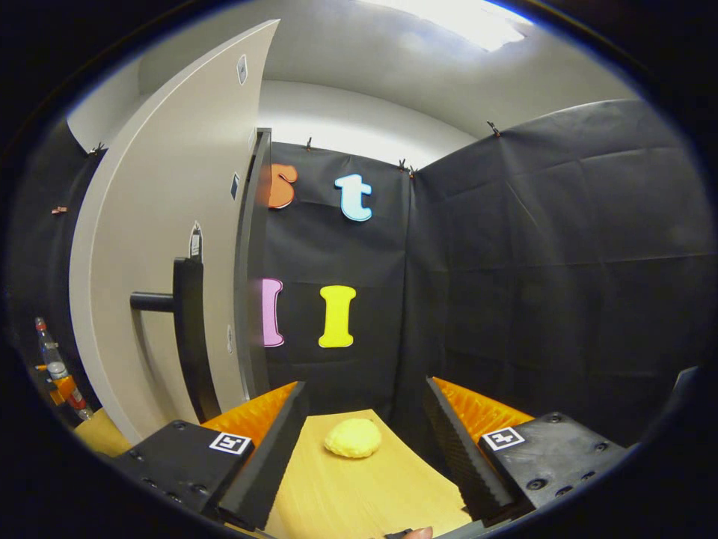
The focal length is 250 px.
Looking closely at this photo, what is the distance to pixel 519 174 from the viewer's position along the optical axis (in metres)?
0.550

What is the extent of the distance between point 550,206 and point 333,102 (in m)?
1.296

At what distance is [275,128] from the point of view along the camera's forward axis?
913 millimetres

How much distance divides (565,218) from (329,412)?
1135 mm

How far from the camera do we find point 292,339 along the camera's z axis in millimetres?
836

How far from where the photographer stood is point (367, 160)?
103.3 cm

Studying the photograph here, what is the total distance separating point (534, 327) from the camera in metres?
0.482

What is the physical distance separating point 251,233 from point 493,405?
1.328ft

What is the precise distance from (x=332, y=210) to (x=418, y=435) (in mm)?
1113

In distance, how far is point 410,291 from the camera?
3.188 feet

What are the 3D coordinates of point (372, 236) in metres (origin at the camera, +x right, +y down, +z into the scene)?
(0.054, -0.152, 0.985)

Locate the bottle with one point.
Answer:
(48, 352)

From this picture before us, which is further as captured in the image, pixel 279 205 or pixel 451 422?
pixel 279 205

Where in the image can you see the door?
[158, 225]

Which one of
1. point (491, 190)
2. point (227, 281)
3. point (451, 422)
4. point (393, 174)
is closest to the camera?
point (451, 422)

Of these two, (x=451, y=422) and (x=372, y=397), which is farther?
(x=372, y=397)

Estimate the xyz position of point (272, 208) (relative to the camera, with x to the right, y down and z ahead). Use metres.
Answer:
(-0.325, -0.262, 0.842)

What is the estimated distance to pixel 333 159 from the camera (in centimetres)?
96.0

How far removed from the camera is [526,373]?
0.464 m
